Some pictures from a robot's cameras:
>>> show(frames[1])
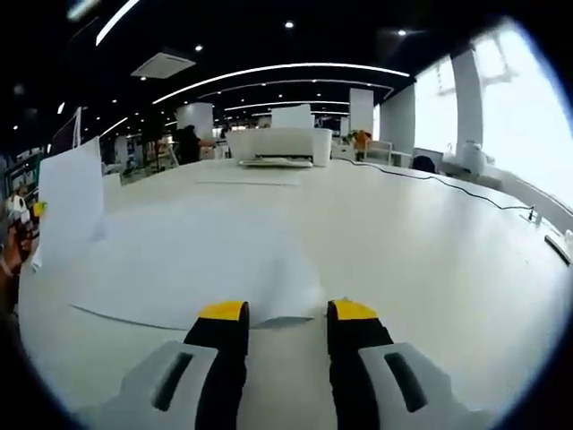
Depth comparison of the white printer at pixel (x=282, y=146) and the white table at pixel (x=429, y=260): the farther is the white printer.
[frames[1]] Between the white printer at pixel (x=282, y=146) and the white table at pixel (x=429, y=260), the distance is 67.2 centimeters.
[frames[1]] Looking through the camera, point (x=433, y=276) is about 13.2 centimeters away.
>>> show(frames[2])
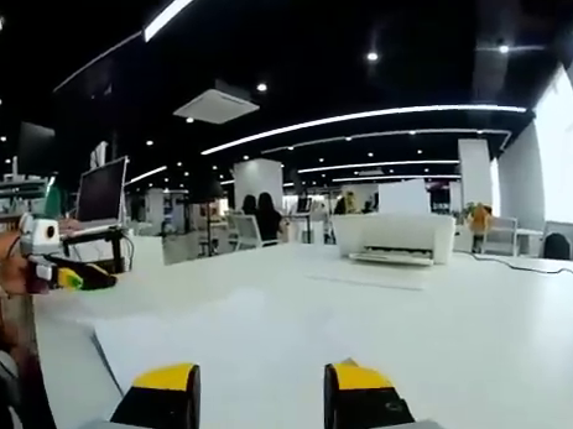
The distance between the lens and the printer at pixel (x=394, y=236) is 80.9 centimeters.
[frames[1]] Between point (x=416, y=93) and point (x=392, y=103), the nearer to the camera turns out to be point (x=416, y=93).
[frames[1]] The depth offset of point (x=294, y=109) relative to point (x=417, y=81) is -169.4 centimeters.
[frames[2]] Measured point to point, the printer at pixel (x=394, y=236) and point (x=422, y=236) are 9.9 centimeters apart.
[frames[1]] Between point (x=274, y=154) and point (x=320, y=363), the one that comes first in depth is point (x=320, y=363).
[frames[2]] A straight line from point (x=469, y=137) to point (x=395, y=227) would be 578.1 centimeters long.
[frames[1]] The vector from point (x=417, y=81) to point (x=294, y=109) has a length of 415.2 centimeters.
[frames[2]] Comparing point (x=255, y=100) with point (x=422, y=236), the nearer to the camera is point (x=422, y=236).
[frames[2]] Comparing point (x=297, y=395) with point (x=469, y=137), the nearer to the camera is point (x=297, y=395).
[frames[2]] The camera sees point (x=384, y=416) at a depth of 5.7 centimeters.
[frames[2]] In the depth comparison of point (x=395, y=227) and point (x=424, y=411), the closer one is point (x=424, y=411).
